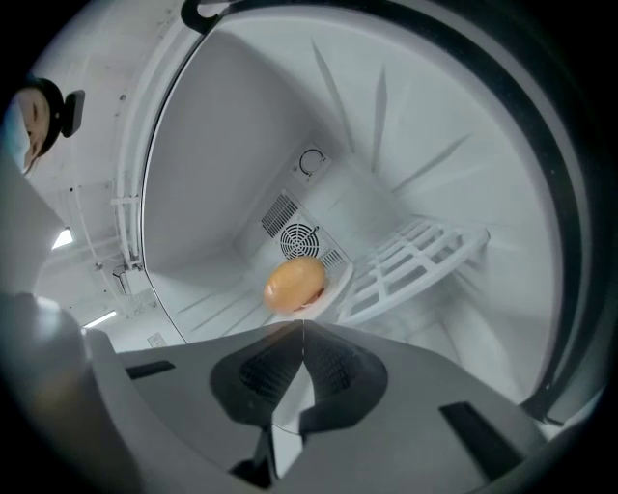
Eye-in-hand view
Operator: Tell me how far into the scene the round fan vent at (301, 238) sits, measured from the camera. A rough figure will do.
Robot: 272 mm
Operator: From the camera, how far is the point at (281, 203)? A rough figure will do.
Robot: 272 mm
Operator: Let me know the depth of the bun at (294, 285). A rough figure will do.
Robot: 165 mm
Operator: Which of the point at (348, 252) and the point at (396, 203) is at the front, depth-wise?
Robot: The point at (396, 203)
